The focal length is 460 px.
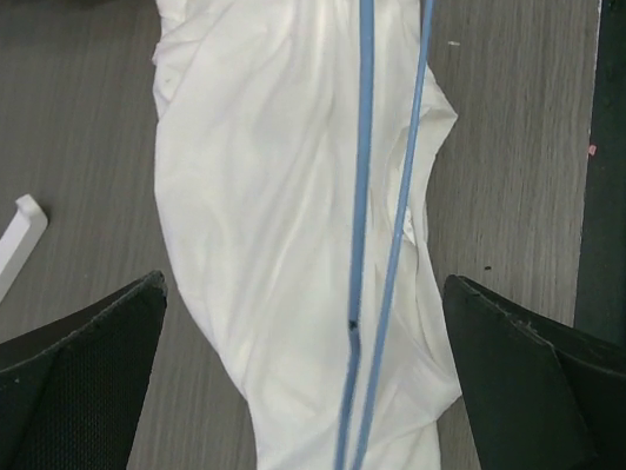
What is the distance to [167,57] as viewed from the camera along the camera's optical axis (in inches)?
16.73

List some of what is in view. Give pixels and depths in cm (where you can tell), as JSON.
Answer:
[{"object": "hanger", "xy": [361, 178]}, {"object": "t-shirt", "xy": [260, 237], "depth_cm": 36.8}, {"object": "bench", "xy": [60, 96], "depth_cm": 52.8}]

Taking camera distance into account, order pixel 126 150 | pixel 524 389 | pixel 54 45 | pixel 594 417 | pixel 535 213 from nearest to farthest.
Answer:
1. pixel 594 417
2. pixel 524 389
3. pixel 535 213
4. pixel 126 150
5. pixel 54 45

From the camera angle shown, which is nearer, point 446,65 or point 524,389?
point 524,389

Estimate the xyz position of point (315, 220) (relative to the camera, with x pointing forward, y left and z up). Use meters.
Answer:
(0.355, -0.002, 0.011)

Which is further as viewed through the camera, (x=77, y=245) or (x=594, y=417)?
(x=77, y=245)

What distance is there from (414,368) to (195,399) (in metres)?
0.202

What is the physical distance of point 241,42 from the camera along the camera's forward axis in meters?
0.389

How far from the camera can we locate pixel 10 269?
1.651ft

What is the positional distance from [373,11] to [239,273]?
0.228m

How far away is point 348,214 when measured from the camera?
34.2 centimetres

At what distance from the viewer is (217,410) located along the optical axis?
0.388 metres

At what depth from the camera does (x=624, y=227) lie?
0.953ft

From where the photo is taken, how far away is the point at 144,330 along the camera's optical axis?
0.432 feet

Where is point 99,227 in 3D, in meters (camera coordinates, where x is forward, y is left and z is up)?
(0.473, 0.218, 0.007)

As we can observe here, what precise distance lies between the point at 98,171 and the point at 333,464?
369mm

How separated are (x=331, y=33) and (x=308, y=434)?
30.4cm

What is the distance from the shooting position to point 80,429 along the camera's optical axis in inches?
3.76
